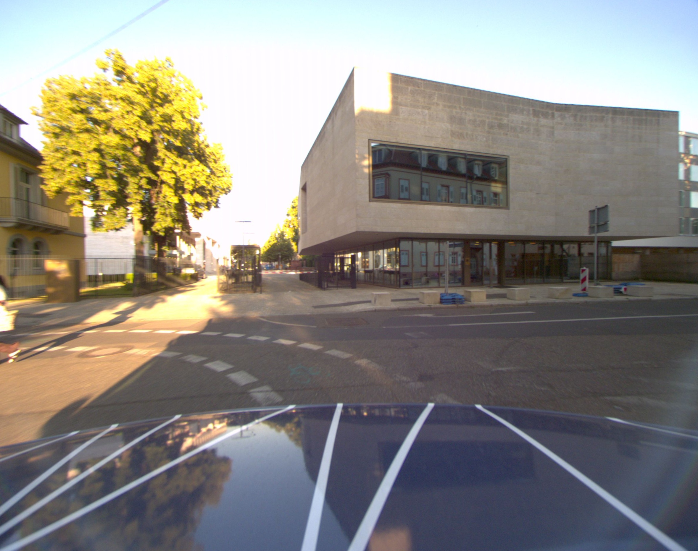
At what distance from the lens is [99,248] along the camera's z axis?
45.3 meters

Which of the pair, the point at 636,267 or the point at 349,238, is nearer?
the point at 349,238

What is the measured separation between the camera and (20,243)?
1425 centimetres

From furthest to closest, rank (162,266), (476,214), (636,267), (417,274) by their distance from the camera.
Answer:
1. (417,274)
2. (636,267)
3. (162,266)
4. (476,214)

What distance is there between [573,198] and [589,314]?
385 inches

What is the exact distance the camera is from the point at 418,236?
533 inches

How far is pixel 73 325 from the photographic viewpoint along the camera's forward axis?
849 cm

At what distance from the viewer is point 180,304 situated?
1215 cm

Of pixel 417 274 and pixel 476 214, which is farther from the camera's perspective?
pixel 417 274

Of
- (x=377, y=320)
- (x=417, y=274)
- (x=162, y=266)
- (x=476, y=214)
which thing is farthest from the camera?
(x=417, y=274)

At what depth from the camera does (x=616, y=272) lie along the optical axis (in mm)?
20697

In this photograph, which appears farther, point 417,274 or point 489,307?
point 417,274

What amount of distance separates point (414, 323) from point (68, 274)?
1499cm

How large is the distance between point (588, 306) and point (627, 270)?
14985mm

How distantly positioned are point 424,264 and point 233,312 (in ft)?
88.0

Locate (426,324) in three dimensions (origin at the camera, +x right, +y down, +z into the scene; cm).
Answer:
(229, 145, 813)

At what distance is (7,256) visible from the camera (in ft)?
43.5

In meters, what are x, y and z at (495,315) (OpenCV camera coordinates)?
(5.14, 1.40, 9.68)

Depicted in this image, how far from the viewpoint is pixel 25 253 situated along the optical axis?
1447 cm

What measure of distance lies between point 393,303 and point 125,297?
13968 millimetres

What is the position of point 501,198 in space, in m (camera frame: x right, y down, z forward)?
(17.99, -9.15, 32.30)

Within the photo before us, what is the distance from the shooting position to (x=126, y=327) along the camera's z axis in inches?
326

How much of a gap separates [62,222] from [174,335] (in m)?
18.4
